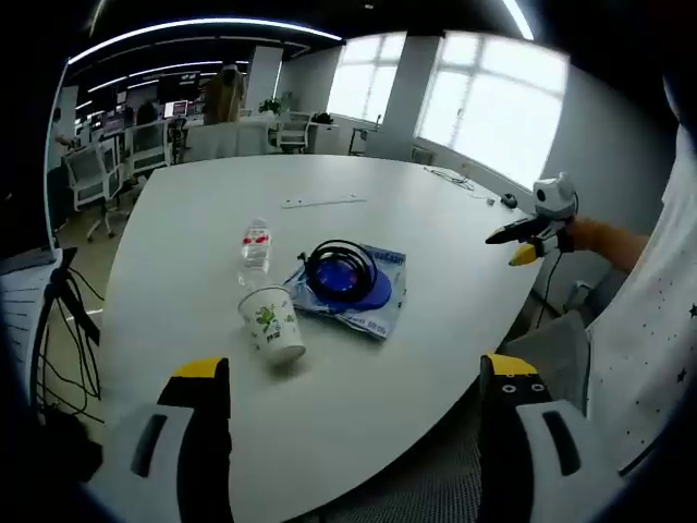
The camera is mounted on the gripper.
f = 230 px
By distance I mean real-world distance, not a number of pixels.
range the spot at pixel <168, 211> to the spot at pixel <307, 147>: 328 cm
the spot at pixel <168, 211> z-depth: 45 cm
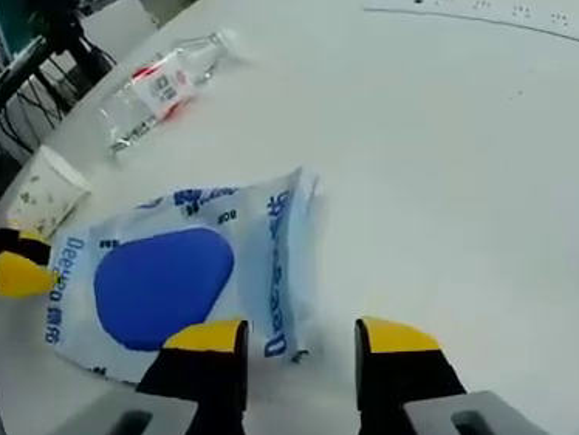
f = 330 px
range the spot at pixel <92, 25> to the spot at pixel <277, 6>: 177 cm
the spot at pixel <215, 188> z-depth: 21 cm
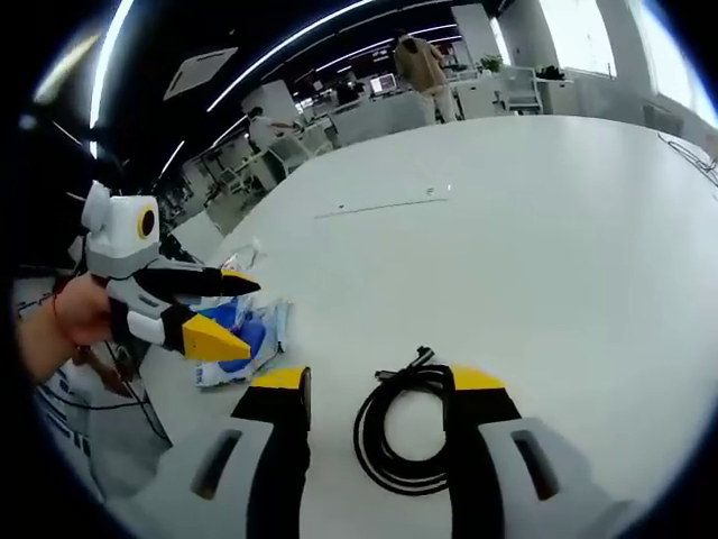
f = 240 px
range the spot at pixel <526, 90> to the spot at pixel <325, 136>: 306 cm
the spot at pixel <261, 237> z-depth: 58 cm
